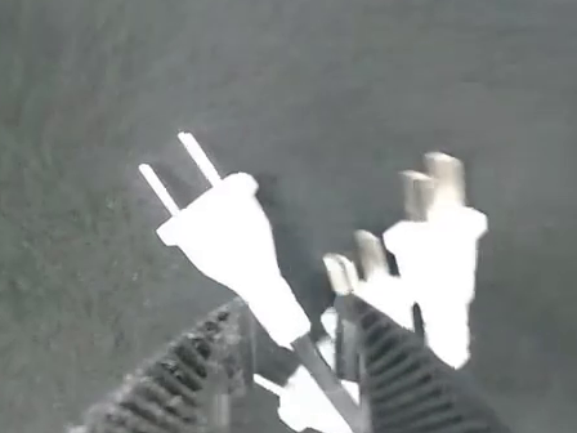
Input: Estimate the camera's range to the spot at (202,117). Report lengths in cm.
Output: 14.8
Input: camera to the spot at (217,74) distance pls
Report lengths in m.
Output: 0.146
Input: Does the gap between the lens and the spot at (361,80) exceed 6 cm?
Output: yes
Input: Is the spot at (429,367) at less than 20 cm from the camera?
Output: yes
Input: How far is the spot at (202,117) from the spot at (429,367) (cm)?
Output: 8.3
